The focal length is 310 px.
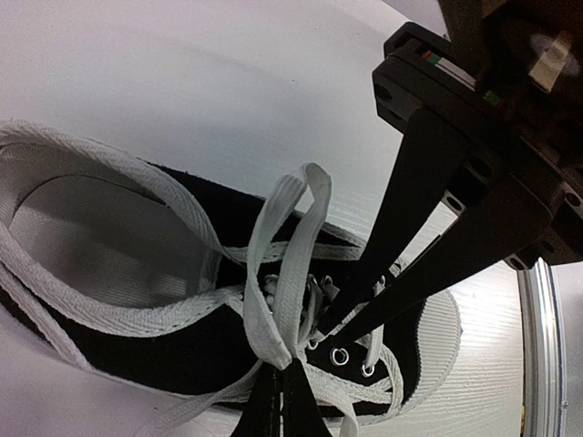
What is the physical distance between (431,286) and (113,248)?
0.109 metres

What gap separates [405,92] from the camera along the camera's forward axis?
0.084m

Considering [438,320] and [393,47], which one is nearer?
[393,47]

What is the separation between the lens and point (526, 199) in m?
0.066

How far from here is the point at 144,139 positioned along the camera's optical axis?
0.536 ft

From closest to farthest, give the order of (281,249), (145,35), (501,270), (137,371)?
(137,371)
(281,249)
(145,35)
(501,270)

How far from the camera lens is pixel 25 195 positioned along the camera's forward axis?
89 mm

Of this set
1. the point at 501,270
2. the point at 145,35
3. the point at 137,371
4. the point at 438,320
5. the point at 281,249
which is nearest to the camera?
the point at 137,371

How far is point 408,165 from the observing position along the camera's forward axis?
0.083 meters

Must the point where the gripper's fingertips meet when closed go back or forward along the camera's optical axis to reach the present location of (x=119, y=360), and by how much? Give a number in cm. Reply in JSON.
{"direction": "back", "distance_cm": 1.7}

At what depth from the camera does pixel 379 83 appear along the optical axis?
0.092 meters

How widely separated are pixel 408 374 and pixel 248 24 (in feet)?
0.965

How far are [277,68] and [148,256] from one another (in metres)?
0.191

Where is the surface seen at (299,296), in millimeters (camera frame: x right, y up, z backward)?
(5, -25, -91)

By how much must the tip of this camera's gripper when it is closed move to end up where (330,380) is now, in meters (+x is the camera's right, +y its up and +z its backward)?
(0.018, -0.012, -0.014)

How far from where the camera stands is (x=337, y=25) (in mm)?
321

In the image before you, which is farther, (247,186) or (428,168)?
(247,186)

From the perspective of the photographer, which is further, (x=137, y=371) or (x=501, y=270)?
(x=501, y=270)

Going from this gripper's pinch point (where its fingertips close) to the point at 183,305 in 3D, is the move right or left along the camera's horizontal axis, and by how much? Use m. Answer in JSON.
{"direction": "left", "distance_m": 0.027}

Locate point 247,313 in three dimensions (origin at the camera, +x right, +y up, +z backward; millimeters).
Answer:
(-10, -28, -82)

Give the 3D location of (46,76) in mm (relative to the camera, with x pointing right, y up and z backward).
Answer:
(-154, 89, -147)

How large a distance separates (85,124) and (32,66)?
7.1cm

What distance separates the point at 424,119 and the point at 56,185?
0.423 feet

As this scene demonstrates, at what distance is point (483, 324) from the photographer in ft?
0.752

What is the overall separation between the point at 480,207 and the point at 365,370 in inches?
3.39

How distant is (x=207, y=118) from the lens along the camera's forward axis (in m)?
0.188

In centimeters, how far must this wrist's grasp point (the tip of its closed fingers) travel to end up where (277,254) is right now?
4.0
